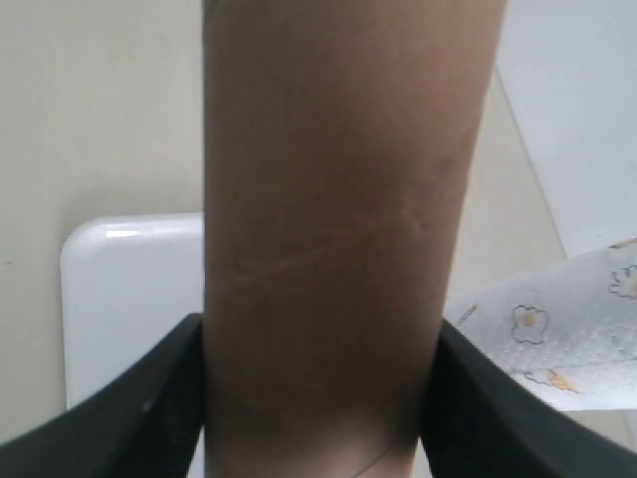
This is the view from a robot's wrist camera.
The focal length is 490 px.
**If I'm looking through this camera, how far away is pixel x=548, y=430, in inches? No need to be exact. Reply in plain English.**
In camera coordinates, pixel x=548, y=430 has a depth of 3 inches.

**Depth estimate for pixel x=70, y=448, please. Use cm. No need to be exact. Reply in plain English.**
The z-distance from the camera to pixel x=70, y=448 is 6 centimetres.

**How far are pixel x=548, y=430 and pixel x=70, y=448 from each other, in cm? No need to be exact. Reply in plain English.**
The estimated distance from pixel x=70, y=448 to pixel x=548, y=430 is 7 centimetres.

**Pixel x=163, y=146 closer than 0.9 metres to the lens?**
yes

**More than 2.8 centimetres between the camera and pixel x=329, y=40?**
yes

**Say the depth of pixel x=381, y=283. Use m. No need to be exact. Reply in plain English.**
The distance between the lens and pixel x=381, y=283 is 0.08 metres.

